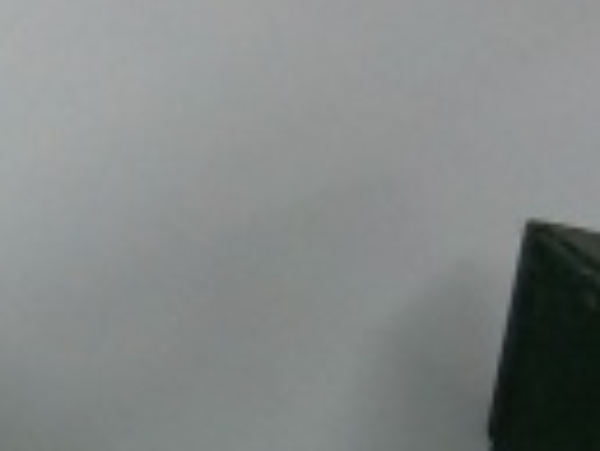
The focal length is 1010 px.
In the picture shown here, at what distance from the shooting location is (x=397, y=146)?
0.385ft

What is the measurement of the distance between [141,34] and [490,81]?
1.59 inches

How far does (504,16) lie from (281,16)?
2.7 cm

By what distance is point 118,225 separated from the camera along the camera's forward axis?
10.6cm

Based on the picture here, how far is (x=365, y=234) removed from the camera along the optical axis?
111 millimetres

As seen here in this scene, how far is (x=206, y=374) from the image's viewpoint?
3.92 inches

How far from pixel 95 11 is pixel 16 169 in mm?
24

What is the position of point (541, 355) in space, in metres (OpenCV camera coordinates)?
(0.021, 0.012, 0.095)

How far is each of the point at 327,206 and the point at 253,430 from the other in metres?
0.03

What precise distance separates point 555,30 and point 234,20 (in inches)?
1.50

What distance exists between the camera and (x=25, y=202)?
0.347 feet

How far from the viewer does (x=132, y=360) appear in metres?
0.10

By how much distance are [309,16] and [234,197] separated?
28 mm

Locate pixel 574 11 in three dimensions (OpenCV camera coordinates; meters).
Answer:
(0.032, -0.025, 0.133)

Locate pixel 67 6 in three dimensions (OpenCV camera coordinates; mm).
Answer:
(-28, -26, 120)

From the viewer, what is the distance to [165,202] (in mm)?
109

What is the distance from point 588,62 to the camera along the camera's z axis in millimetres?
129

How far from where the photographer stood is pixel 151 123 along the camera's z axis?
0.11m
